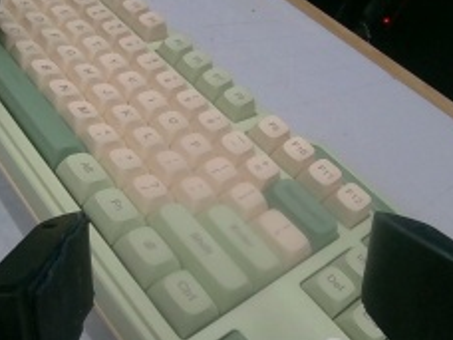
Q1. Need depth of the keyboard from the camera.
Options: 44.9 centimeters | 20.6 centimeters
A1. 20.6 centimeters

Q2. I'm curious how wide the Ctrl key at 177,295 is.
Options: 1.7 centimeters | 3.2 centimeters
A2. 1.7 centimeters

Q3. Give the depth of the Ctrl key at 177,295 relative to the camera.
Options: 15.6 centimeters | 34.1 centimeters
A3. 15.6 centimeters

